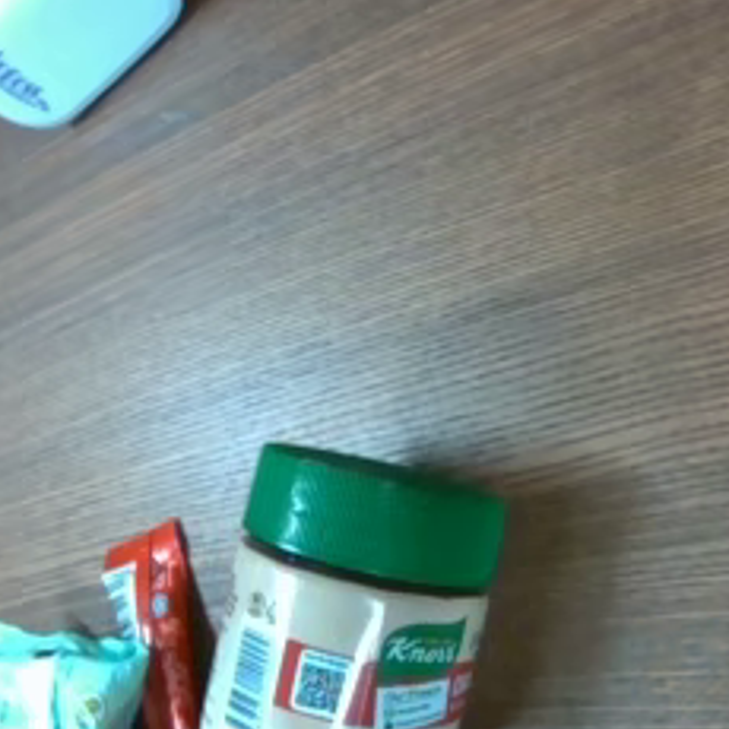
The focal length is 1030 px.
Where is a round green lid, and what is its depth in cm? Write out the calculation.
Location: (359, 515)
Edge pixels: (252, 494), (498, 544)
Size in the image = sqrt((498 - 252)^2 + (544 - 494)^2) = 251 px
Physical size ≈ 6.1 cm
Depth = focal length * physical size / size in the image = 1030 * 6.1 / 251 = 25.0 cm
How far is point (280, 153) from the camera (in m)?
0.34
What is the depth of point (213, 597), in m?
0.34
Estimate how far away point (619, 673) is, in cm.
26.9
